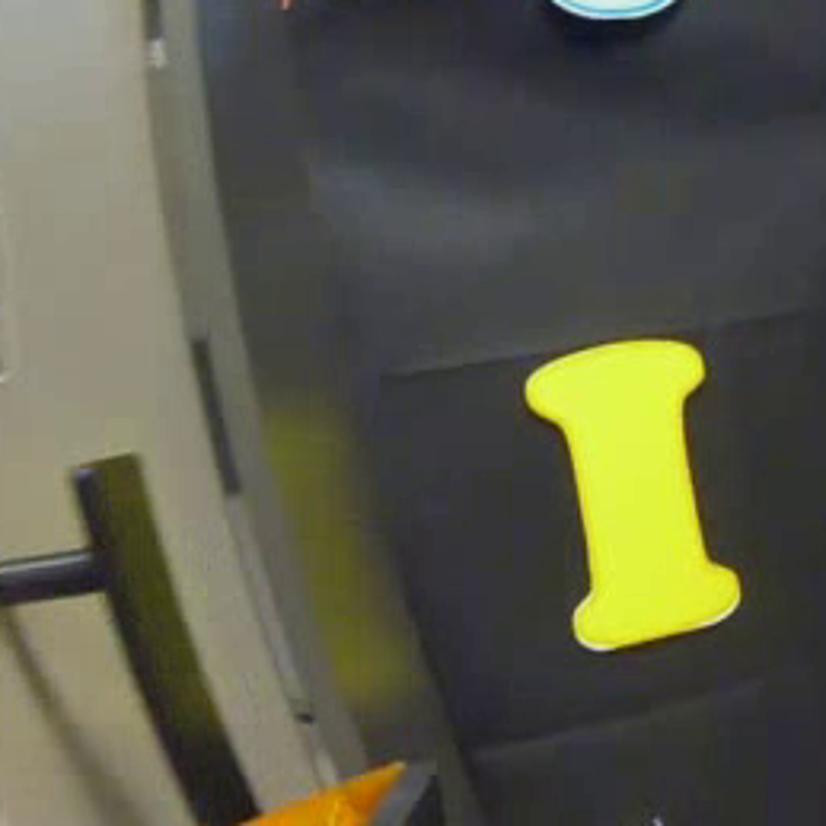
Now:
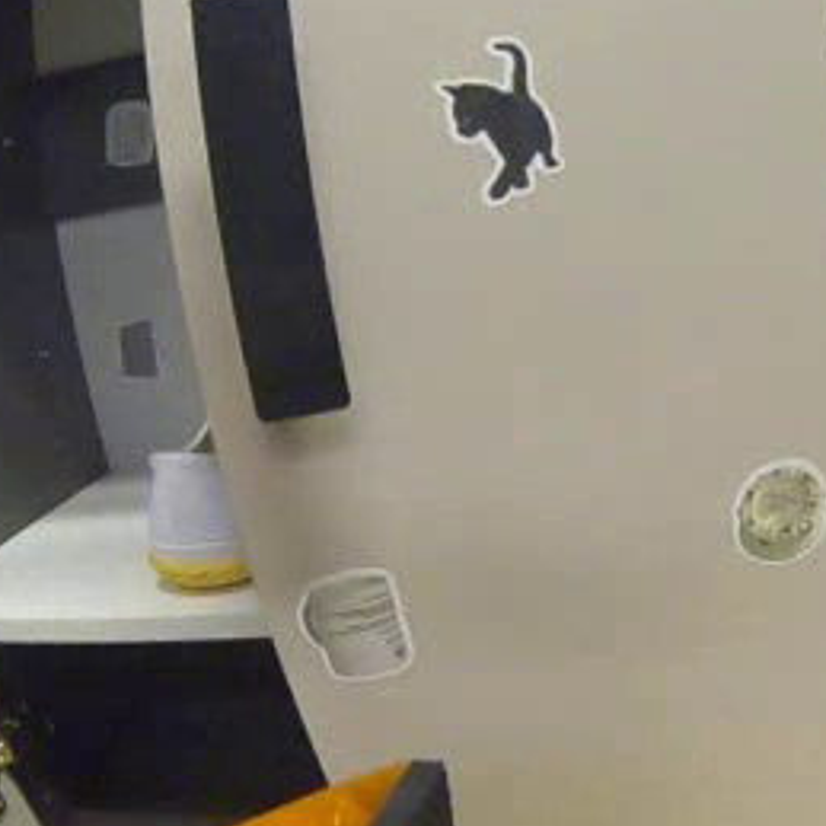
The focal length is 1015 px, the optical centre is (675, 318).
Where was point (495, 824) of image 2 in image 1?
out of view
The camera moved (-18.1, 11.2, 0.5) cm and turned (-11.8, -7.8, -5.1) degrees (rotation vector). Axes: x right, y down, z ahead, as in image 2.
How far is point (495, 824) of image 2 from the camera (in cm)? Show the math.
Match in image 1: out of view, so can't triangulate
Estimated depth ≈ 38.8 cm
